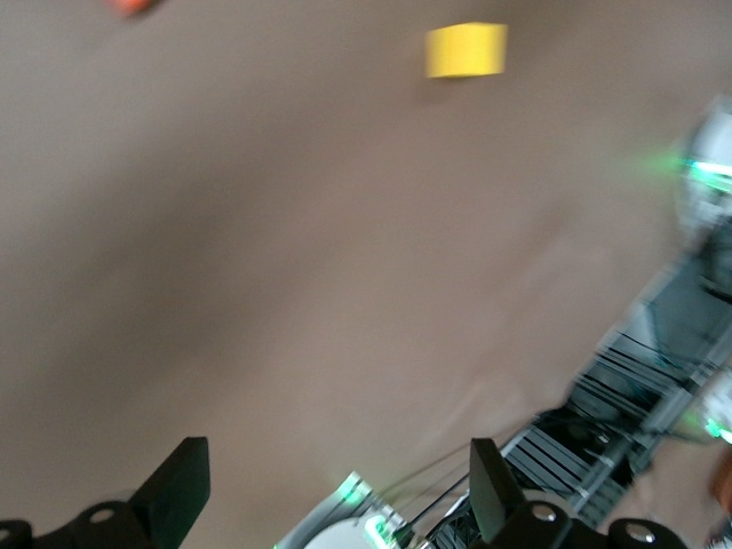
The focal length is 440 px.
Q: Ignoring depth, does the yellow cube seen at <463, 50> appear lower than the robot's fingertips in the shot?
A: no
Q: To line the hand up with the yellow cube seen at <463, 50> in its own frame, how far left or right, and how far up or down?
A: right: 110 millimetres, then up: 279 millimetres
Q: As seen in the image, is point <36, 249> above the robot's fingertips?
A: yes
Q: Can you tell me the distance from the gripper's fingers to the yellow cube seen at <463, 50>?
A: 447 millimetres
